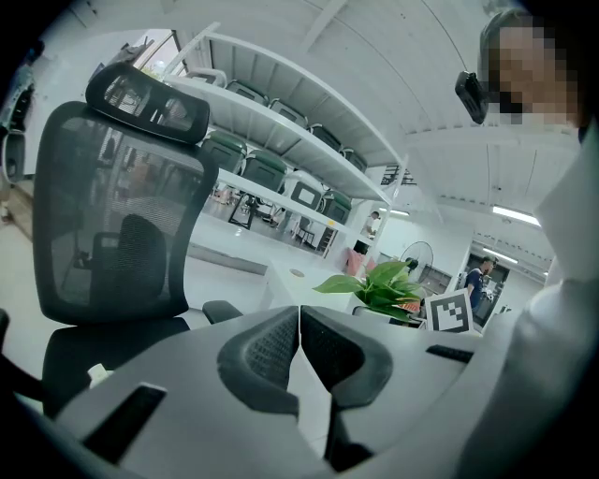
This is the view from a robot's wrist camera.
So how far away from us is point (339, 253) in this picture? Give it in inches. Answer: about 67.7 in
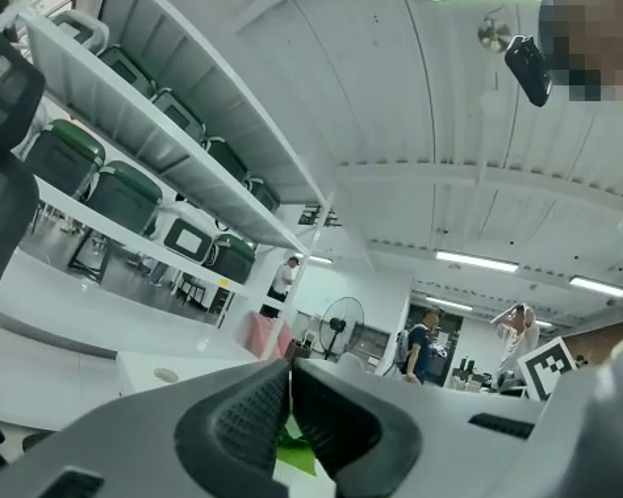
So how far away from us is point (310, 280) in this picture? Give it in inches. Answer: about 219.0 in
